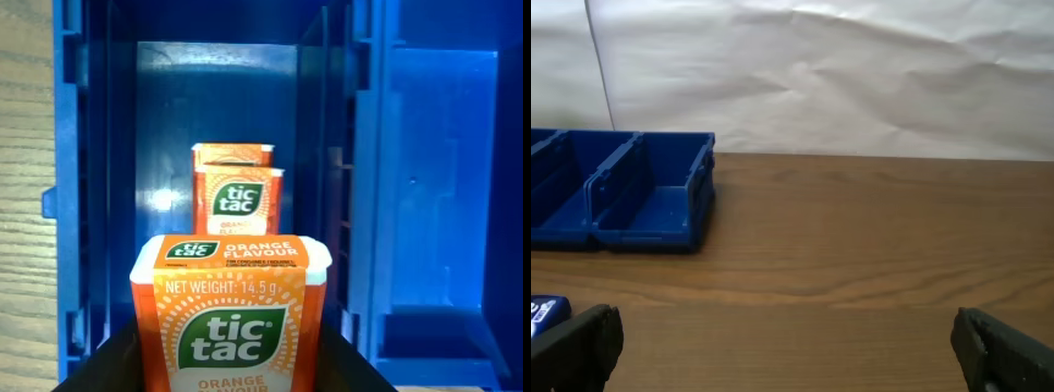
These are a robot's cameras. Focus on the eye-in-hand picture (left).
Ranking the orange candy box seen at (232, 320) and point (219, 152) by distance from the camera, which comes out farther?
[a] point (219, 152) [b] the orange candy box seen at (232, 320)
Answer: [a]
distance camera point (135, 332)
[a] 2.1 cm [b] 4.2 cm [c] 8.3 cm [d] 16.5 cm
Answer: [c]
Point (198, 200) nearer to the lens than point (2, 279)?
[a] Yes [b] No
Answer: [a]
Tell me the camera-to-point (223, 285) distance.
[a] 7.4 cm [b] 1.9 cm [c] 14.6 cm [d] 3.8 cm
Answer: [a]
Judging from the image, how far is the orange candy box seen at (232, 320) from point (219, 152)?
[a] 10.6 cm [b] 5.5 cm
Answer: [a]
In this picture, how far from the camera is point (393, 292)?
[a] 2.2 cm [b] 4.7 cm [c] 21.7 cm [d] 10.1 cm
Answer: [c]
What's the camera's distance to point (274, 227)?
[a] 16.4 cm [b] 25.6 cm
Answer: [a]
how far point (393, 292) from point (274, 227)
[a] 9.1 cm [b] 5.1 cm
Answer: [a]
